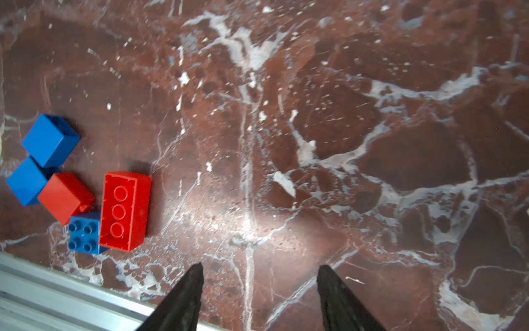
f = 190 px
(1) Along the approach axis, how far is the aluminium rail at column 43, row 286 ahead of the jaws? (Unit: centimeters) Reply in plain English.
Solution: In the pointing direction, the distance still to close between the jaws and the aluminium rail at column 43, row 286 is 7 cm.
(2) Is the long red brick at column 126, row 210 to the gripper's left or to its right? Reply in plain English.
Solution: Aligning the TCP with the long red brick at column 126, row 210 requires a shift to the left.
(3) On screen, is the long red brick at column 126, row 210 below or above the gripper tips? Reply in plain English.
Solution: In the frame, the long red brick at column 126, row 210 is above the gripper tips.
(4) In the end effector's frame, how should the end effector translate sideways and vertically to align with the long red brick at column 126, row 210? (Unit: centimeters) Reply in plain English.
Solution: To line the gripper up with the long red brick at column 126, row 210 in its own frame, it should move 12 cm left and 2 cm down.
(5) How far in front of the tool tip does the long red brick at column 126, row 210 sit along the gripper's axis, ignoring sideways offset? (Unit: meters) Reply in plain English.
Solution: The gripper's remaining advance to be level with the long red brick at column 126, row 210 is 0.07 m.
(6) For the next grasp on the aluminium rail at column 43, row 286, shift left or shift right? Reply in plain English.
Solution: With the gripper as reference, the aluminium rail at column 43, row 286 sits to the left.
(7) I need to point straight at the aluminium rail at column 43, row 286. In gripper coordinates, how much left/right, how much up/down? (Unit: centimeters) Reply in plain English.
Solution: To center the aluminium rail at column 43, row 286 on the tool axis, the gripper moves 24 cm left and 12 cm down.
